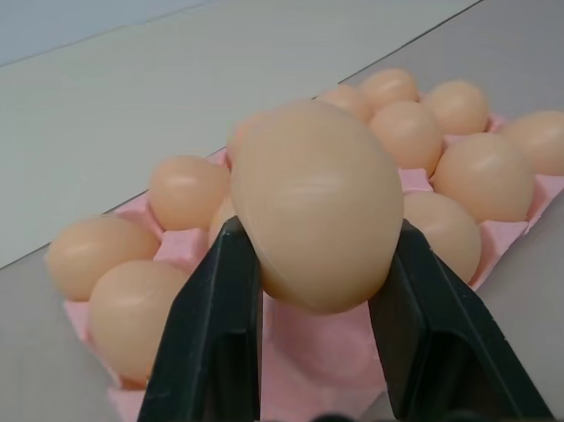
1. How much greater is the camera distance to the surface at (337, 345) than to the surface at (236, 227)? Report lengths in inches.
2.0 in
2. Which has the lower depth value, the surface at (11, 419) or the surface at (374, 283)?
the surface at (374, 283)
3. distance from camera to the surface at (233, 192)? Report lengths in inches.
3.3 in
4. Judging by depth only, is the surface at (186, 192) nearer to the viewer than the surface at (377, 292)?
no
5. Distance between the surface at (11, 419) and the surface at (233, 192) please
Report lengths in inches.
5.1 in
